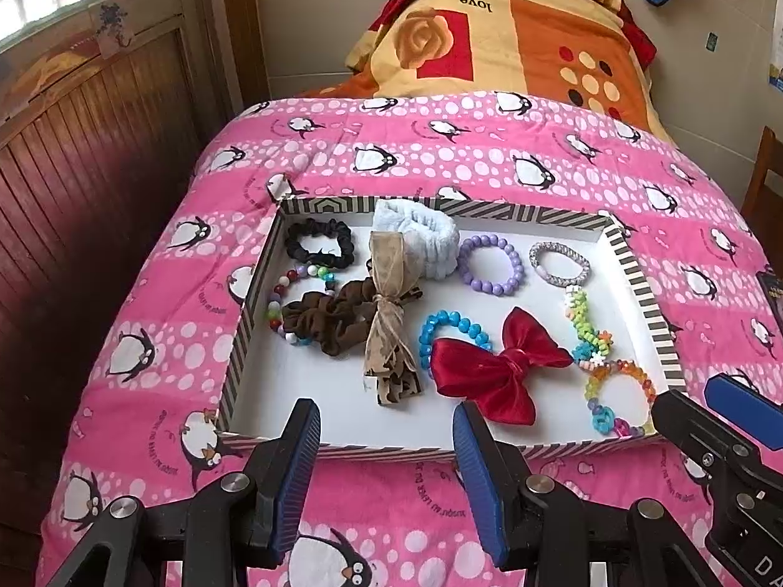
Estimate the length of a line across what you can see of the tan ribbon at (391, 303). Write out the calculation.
Physical size ~ 12.6 cm
Edges: (391, 232), (393, 403)
Size in the image = sqrt((393 - 391)**2 + (403 - 232)**2) = 171 px
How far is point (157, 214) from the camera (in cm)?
52.9
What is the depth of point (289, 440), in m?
0.10
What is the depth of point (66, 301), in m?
0.34
